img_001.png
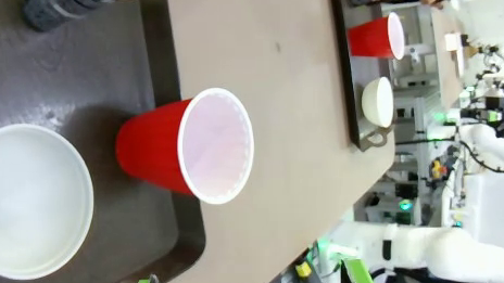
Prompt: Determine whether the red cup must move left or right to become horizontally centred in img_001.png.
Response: Left

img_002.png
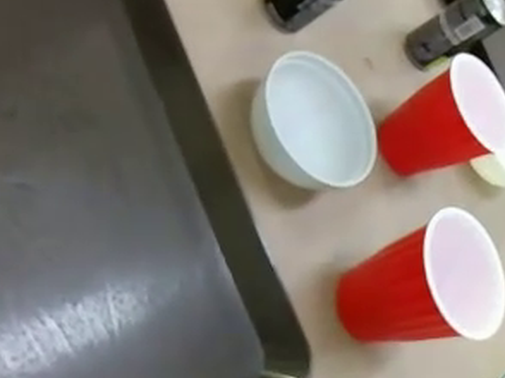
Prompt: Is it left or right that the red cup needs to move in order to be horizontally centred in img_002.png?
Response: Left

